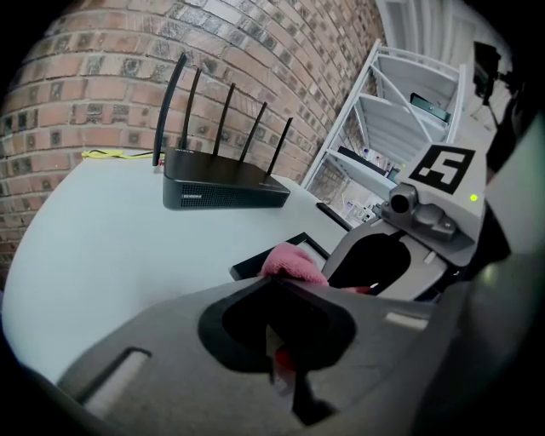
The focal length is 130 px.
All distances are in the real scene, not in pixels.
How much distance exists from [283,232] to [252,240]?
0.070m

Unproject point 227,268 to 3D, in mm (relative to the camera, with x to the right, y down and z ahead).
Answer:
(-45, 55, 123)

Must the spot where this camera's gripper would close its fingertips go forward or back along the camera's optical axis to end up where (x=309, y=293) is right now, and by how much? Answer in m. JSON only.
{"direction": "back", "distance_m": 0.043}

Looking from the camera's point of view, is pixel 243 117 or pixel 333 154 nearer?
pixel 243 117

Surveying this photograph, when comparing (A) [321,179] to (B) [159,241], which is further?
(A) [321,179]

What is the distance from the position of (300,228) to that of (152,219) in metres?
0.252

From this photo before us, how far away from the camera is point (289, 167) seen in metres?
0.683

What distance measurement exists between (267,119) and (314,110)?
0.955ft

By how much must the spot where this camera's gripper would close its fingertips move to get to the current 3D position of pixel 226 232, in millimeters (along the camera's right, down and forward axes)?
(-68, -30, 55)

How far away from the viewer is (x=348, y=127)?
30.66 inches

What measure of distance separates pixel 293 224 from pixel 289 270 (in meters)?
0.177

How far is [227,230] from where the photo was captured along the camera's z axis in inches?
6.71

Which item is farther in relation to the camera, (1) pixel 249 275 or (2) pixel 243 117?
(2) pixel 243 117

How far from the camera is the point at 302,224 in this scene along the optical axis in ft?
0.957

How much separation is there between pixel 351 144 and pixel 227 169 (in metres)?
1.219

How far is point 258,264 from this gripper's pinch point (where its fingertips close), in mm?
35

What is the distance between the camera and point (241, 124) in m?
0.386

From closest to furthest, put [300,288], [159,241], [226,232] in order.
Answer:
[300,288] < [159,241] < [226,232]

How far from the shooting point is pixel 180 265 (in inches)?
3.97

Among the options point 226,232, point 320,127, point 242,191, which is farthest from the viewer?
point 320,127

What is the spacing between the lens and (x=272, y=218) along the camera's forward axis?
25.2cm

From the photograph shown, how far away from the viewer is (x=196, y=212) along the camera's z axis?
0.169m

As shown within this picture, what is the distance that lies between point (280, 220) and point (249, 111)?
1.306 ft

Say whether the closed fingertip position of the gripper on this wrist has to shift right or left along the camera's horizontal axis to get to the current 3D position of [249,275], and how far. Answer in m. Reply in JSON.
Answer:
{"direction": "left", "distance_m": 0.031}

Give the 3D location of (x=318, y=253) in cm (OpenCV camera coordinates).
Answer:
(8.0, 6.4, 20.3)

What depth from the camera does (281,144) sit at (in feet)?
1.113

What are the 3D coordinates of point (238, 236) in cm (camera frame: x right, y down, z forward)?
(-4.5, 2.9, 17.0)
